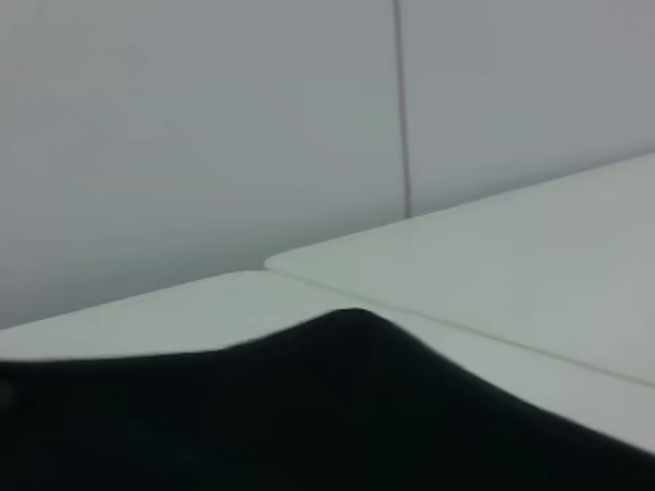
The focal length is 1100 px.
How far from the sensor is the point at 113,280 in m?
0.890

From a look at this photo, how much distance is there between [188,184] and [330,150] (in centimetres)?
13.8

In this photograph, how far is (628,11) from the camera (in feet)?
3.674

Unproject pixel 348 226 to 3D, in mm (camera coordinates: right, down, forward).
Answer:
(19, -17, 997)

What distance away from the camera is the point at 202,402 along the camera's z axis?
1.913ft

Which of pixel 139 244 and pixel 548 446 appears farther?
pixel 139 244

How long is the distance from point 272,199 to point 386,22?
0.610 ft

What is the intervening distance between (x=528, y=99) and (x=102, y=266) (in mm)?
449

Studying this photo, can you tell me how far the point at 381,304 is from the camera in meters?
0.757

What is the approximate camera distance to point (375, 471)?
0.491 metres

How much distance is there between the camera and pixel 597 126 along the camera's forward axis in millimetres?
1129

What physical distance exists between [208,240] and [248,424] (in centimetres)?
39.4

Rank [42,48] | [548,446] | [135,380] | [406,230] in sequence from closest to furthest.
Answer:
[548,446] → [135,380] → [42,48] → [406,230]

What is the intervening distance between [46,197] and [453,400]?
429 mm

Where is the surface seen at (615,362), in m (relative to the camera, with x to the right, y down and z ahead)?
(0.155, 0.064, 0.606)

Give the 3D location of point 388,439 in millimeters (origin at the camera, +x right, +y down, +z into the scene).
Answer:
(29, 92, 520)

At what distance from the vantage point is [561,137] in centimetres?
110.8

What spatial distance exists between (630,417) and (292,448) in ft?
0.530

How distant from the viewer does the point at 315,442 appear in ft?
1.723

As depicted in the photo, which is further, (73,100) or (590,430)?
(73,100)

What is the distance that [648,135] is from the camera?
3.829 feet

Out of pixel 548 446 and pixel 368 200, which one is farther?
pixel 368 200

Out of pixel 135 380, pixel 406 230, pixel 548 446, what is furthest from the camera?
pixel 406 230
